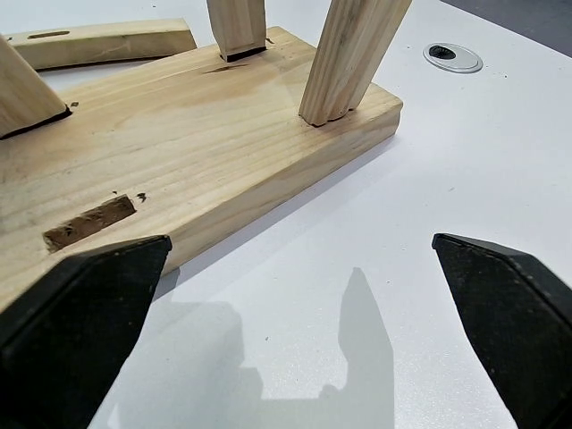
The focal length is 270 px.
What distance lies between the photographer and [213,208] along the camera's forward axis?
12.5 cm

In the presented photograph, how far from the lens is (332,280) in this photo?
0.135 meters

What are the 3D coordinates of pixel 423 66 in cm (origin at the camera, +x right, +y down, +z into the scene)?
(11.4, -14.5, 24.6)

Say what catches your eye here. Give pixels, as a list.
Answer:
- round cable grommet [452,57]

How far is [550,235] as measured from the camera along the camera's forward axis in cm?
15.1

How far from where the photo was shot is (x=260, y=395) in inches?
4.25

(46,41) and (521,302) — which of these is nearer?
(521,302)

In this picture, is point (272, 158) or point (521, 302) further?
point (272, 158)

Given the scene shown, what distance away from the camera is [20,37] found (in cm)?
20.8

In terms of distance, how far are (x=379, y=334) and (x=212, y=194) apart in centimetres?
10.0

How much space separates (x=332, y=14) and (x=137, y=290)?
0.137m

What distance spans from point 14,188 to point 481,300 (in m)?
0.186

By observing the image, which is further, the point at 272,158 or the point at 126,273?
the point at 272,158

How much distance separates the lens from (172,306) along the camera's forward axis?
4.95 inches

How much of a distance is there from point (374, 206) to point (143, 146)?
5.16 inches

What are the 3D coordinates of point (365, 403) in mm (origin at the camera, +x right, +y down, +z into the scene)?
(27, 69, 107)

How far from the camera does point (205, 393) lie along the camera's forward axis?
0.353ft

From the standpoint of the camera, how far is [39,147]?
5.47 inches
